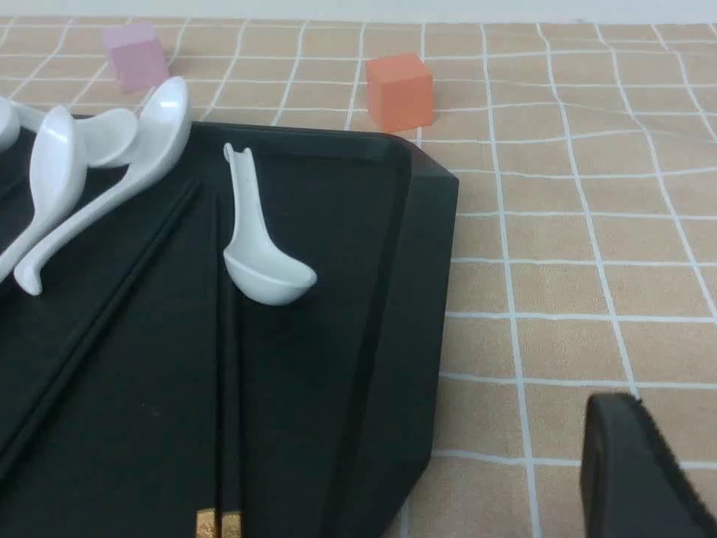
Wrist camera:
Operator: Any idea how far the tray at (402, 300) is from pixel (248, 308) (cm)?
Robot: About 8.0 centimetres, straight-line.
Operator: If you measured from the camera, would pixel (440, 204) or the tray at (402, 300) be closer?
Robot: It's the tray at (402, 300).
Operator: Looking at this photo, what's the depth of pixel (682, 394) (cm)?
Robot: It's roughly 27.4 centimetres from the lens.
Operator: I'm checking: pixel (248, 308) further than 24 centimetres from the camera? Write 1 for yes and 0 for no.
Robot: 1
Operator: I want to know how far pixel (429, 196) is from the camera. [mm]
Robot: 343 millimetres.
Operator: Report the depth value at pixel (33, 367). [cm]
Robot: Approximately 30.3 centimetres.
